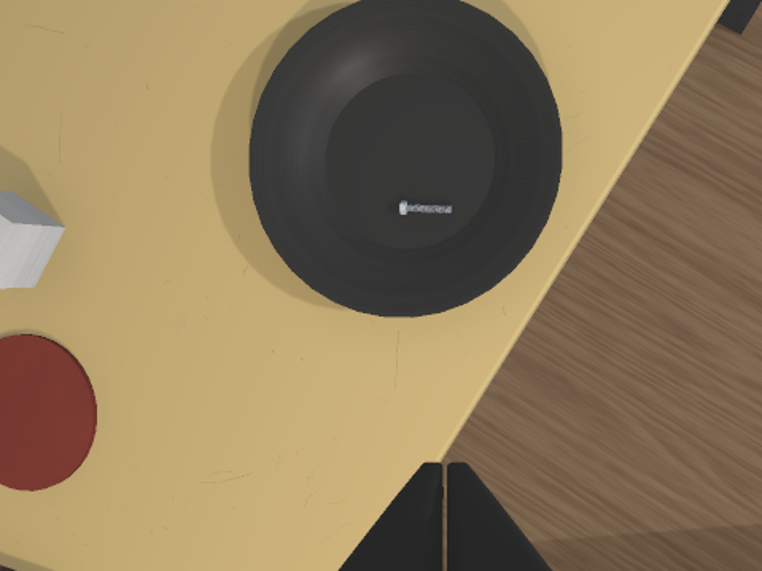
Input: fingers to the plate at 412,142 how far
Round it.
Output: 30 centimetres.
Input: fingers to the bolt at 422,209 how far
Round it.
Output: 28 centimetres.
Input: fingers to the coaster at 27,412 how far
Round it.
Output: 42 centimetres.
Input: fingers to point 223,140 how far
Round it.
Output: 35 centimetres.
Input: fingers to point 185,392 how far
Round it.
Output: 35 centimetres.
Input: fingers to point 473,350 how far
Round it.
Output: 28 centimetres.
